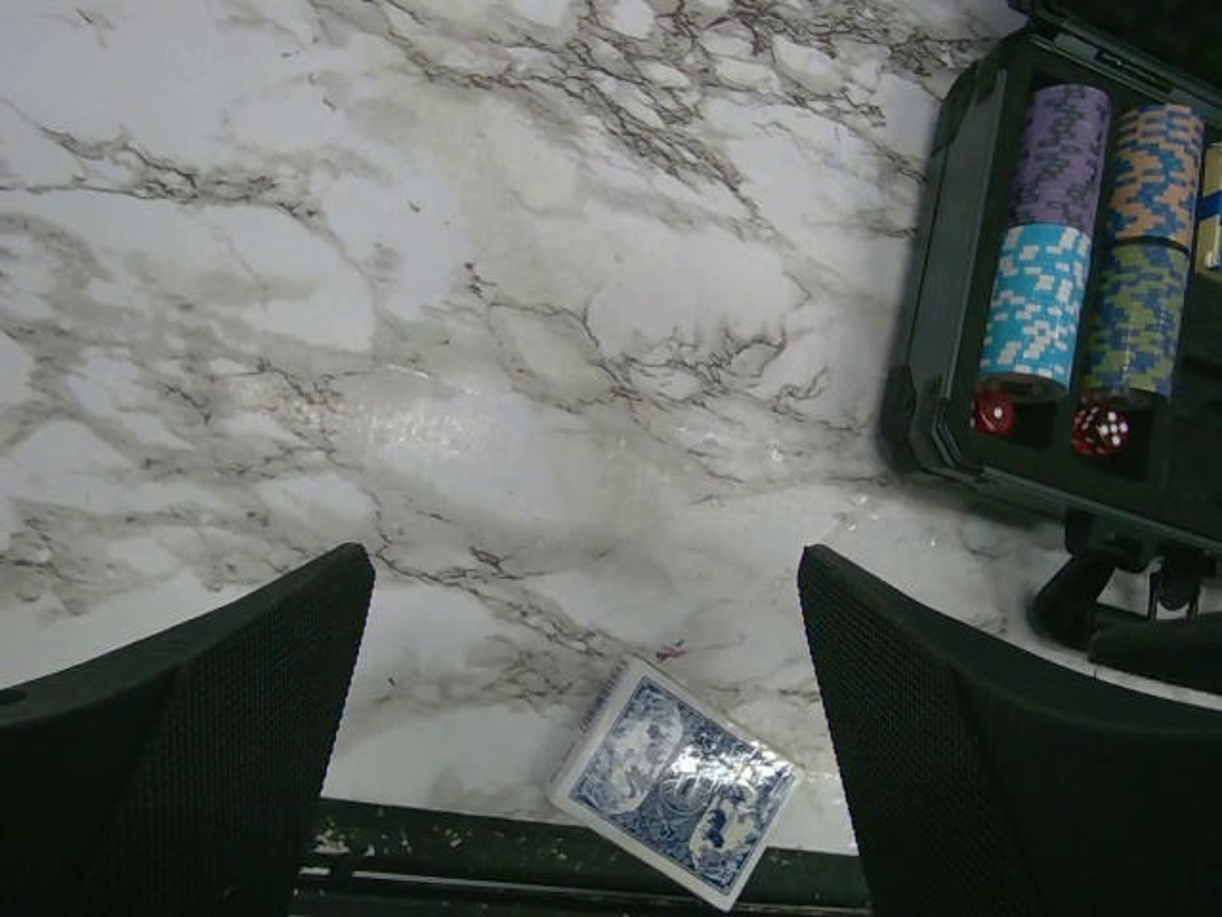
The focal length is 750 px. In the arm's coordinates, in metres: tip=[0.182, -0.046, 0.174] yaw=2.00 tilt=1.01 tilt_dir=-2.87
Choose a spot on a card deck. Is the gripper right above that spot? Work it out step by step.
Card deck: at (674, 778)
Going straight down, the gripper lands at: (500, 560)
Offset right in the picture ≈ 0.070 m
Offset up in the picture ≈ -0.087 m
Picture right, in the arm's axes = (cos(yaw), sin(yaw)) = (cos(2.00), sin(2.00)) = (-0.416, 0.909)
Picture up, in the arm's axes = (-sin(yaw), cos(yaw)) = (-0.909, -0.416)
Move = offset right · picture right + offset up · picture up = 0.070 · (-0.416, 0.909) + (-0.087) · (-0.909, -0.416) = (0.050, 0.100) m
Goal = tip + move = (0.182, -0.046) + (0.050, 0.100) = (0.232, 0.054) m
Length of the move = √(0.050² + 0.100²) = 0.112 m
Lined up (within 0.02 m)? 0.112 ≥ 0.02, so no
